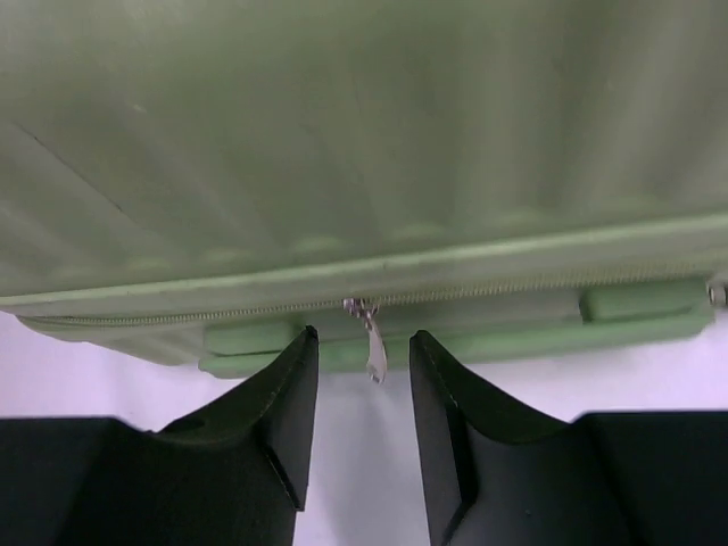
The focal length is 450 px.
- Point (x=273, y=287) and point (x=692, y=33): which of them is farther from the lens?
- Point (x=273, y=287) is further.
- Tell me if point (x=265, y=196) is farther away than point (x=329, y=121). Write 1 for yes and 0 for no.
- 1
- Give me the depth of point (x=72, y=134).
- Depth: 3.9 inches.
